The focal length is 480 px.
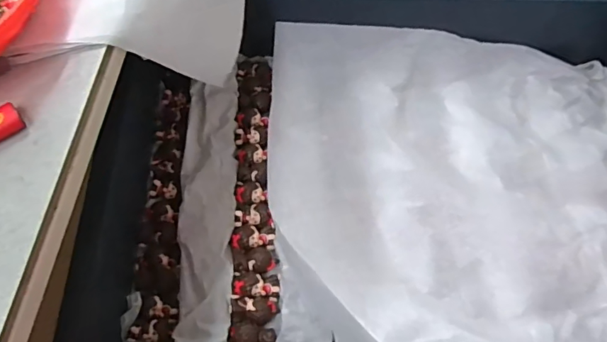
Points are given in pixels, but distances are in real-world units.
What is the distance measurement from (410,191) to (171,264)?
24.6cm

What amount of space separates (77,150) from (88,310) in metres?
0.15

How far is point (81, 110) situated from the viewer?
0.904 feet

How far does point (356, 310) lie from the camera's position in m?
0.40

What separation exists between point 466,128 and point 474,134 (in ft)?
0.03

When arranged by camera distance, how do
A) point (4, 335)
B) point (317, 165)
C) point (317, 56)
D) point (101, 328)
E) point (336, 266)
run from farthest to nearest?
point (317, 56) > point (317, 165) > point (336, 266) > point (101, 328) > point (4, 335)

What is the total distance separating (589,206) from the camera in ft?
1.71

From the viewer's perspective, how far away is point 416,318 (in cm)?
39.6

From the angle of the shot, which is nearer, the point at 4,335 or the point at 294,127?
the point at 4,335

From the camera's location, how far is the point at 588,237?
49.7cm

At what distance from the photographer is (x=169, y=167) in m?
0.50

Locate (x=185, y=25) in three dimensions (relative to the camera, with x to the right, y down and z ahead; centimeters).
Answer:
(-9.1, -11.1, 36.1)

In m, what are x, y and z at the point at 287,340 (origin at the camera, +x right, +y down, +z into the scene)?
(-0.017, 0.148, 0.430)

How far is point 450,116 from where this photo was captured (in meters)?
0.55

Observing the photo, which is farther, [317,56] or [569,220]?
[317,56]

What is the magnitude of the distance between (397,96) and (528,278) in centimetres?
22.0

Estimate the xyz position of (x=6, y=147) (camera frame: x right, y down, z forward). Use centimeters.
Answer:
(-16.9, -1.3, 25.7)

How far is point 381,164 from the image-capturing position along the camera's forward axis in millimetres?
509

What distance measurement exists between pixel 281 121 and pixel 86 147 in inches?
10.49

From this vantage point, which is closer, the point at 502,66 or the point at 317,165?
the point at 317,165

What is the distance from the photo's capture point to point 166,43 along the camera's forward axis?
34.2 centimetres

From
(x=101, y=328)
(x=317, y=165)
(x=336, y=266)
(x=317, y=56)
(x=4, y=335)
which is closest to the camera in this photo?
(x=4, y=335)

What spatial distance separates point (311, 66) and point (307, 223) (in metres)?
0.19
